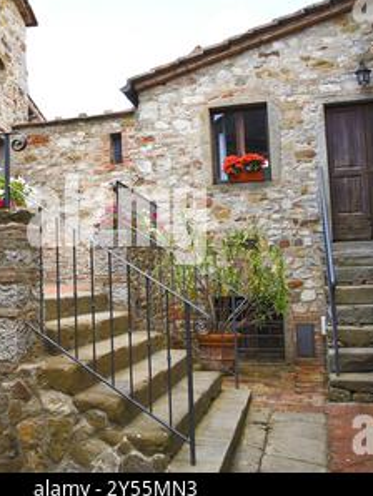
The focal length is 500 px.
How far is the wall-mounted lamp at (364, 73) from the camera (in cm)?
637.1
